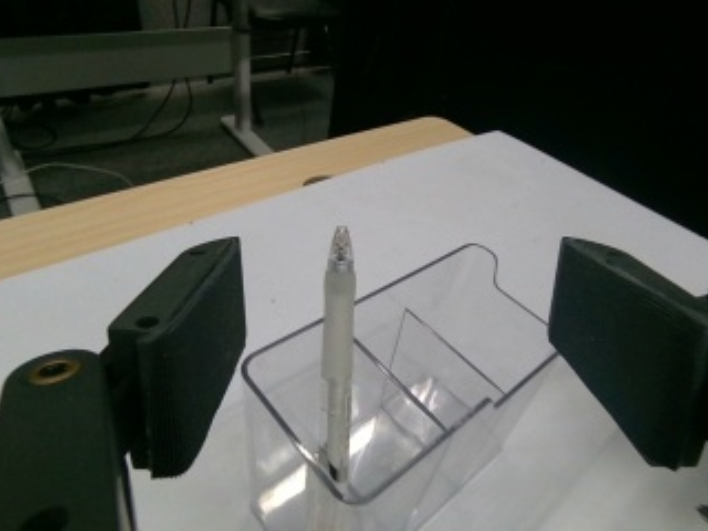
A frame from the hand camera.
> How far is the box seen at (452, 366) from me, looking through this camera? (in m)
approximately 0.218 m
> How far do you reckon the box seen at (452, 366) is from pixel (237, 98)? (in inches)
approximately 65.7 in
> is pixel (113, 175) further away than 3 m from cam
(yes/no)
no
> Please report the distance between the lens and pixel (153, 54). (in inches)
approximately 59.1 in
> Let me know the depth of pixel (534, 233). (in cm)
approximately 42.4 cm
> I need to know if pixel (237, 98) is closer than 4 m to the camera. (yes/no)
yes
